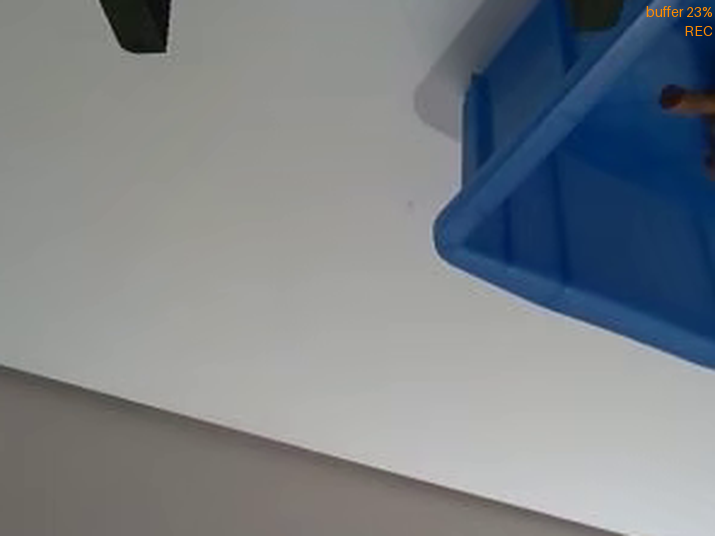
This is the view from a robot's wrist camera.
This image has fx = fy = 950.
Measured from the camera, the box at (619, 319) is 34.0 cm away.
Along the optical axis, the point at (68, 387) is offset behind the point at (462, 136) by 16.6 cm.
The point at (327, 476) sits 57.8 cm from the camera.
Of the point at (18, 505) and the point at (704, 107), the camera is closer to the point at (704, 107).
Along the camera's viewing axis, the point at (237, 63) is 35.3 cm out.
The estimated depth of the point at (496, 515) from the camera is 61.5 cm.
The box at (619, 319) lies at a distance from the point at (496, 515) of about 30.9 cm.
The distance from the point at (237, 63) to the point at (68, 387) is 26.2 cm.
